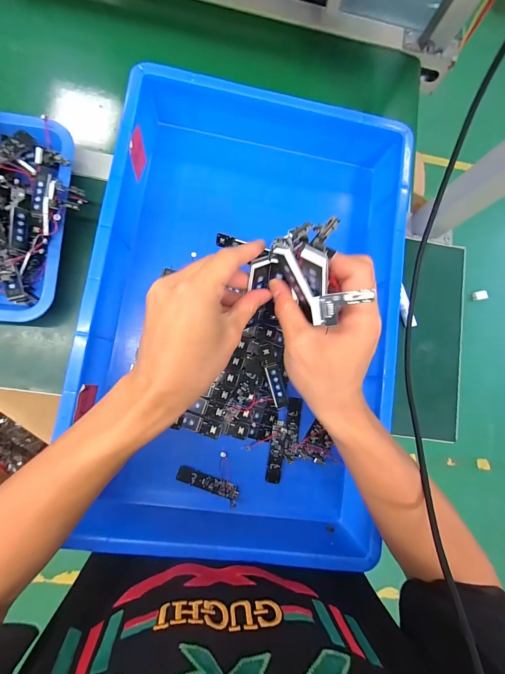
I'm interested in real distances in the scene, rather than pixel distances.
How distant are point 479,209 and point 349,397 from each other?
326mm

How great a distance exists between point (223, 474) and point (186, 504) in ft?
0.188

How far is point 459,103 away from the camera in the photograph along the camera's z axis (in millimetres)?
1678

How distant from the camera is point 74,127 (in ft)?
2.546

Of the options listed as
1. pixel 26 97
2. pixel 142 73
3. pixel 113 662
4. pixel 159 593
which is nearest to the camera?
pixel 113 662

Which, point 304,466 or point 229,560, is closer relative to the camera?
point 229,560

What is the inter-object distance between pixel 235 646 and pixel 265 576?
0.258 ft

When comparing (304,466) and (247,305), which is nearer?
(247,305)

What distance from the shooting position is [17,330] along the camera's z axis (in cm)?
36.8

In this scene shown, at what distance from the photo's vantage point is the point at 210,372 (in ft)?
0.652

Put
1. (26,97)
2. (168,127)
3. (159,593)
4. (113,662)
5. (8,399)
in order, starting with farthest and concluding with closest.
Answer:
1. (26,97)
2. (8,399)
3. (168,127)
4. (159,593)
5. (113,662)

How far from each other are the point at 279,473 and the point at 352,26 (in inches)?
27.95

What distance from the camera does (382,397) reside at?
33.9cm

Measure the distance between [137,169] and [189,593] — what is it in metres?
0.455

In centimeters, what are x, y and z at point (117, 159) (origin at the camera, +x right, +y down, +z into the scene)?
(-15.4, -20.3, 33.0)

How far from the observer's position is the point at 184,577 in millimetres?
258

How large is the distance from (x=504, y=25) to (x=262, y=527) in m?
2.414

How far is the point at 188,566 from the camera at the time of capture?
0.278m

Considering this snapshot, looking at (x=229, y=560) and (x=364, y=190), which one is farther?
(x=364, y=190)

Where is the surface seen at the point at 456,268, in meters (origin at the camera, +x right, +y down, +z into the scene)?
(0.318, -0.106, 0.449)

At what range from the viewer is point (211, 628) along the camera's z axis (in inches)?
8.21

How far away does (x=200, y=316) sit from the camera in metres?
0.180

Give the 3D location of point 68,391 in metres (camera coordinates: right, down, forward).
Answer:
(-0.190, 0.056, 0.297)
